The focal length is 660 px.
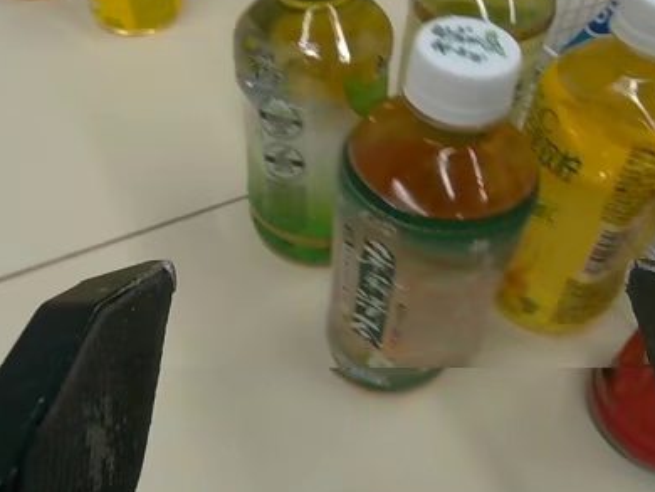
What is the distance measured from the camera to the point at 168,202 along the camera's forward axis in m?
0.355

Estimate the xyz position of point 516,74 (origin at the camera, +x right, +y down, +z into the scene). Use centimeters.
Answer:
(5.1, -4.6, 17.6)

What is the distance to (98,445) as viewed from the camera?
72 millimetres

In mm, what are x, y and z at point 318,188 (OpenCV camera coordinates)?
(-4, -24, 279)

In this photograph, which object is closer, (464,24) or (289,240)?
(464,24)

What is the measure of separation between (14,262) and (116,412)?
28.1 centimetres

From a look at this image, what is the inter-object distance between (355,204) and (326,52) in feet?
0.215

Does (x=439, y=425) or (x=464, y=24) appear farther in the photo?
(x=439, y=425)

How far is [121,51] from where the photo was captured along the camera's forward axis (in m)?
0.435

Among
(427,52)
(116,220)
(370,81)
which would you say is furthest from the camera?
(116,220)

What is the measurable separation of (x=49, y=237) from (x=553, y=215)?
0.242 meters

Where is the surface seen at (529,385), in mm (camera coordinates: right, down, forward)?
(90, 62, 297)

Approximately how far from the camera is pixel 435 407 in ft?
0.952

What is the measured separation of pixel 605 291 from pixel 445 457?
0.313 ft

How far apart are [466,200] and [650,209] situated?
0.084 meters

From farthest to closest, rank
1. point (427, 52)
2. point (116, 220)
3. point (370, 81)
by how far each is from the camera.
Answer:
1. point (116, 220)
2. point (370, 81)
3. point (427, 52)

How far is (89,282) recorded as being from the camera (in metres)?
0.087

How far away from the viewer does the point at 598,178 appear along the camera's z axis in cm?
22.3

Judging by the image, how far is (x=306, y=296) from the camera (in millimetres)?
323

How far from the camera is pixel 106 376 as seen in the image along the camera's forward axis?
7.5 centimetres

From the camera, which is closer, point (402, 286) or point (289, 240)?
point (402, 286)

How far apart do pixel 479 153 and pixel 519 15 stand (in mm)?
94

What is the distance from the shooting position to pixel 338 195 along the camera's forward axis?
21.5cm
